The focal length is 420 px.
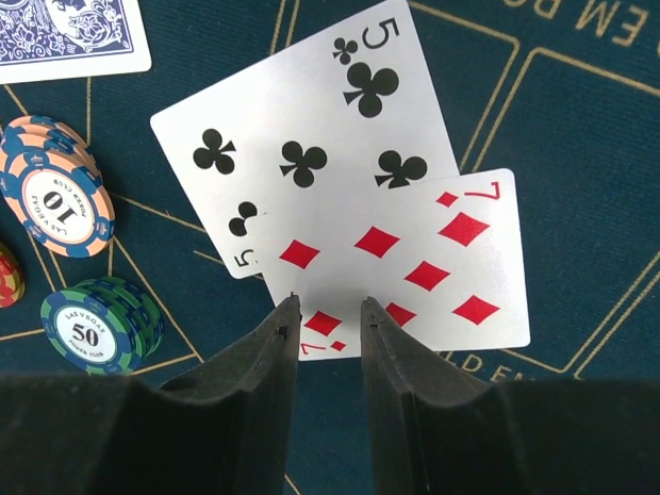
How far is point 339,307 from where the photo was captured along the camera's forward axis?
15.3 centimetres

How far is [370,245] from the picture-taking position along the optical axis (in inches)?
5.49

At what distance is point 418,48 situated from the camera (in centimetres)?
11.1

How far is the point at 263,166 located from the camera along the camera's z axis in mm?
136

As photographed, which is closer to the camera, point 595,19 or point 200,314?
point 595,19

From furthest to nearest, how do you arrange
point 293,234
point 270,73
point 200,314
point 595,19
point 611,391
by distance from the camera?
point 200,314 → point 293,234 → point 270,73 → point 595,19 → point 611,391

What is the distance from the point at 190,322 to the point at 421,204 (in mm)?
107

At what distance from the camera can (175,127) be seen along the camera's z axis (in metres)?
0.137

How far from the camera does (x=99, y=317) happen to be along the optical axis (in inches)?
6.12

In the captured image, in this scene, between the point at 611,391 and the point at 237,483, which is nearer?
the point at 611,391

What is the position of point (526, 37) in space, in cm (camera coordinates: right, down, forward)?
(5.0, -5.3, 10.5)

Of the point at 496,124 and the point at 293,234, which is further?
the point at 293,234

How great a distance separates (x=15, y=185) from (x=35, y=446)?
0.492 feet

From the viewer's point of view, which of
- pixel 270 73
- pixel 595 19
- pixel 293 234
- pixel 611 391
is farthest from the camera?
pixel 293 234

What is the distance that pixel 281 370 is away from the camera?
99mm

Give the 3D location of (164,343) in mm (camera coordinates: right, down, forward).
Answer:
(-73, 42, 183)

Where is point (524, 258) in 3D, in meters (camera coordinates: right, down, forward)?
(0.061, 0.003, 0.129)

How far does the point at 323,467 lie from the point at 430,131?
0.160 metres

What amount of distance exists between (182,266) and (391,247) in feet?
0.266

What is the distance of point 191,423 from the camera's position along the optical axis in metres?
0.045

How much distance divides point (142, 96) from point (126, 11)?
24mm

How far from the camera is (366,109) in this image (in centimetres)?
12.1

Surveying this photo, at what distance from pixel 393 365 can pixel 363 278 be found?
0.204 ft
